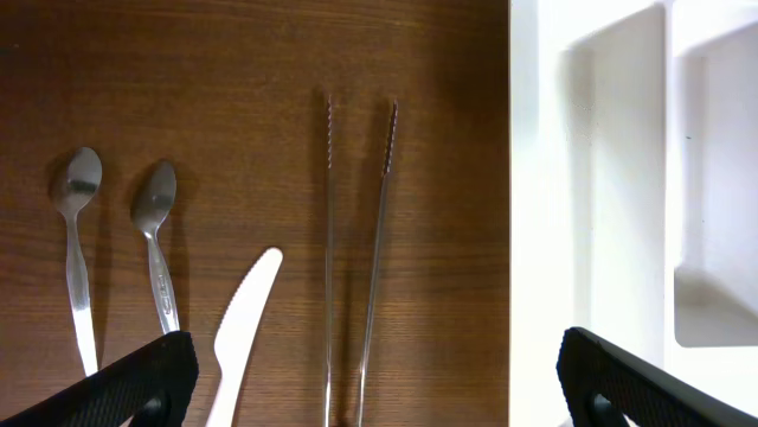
left/right shift for the thin shiny metal utensil at (75, 185) = Left by 18.3 cm.
the white knife at (238, 327) z distance from camera = 23.7 cm.
the white knife at (238, 327) sideways correction = Left by 8.7 cm.
the metal spoon at (154, 201) left or right of hand = Left.
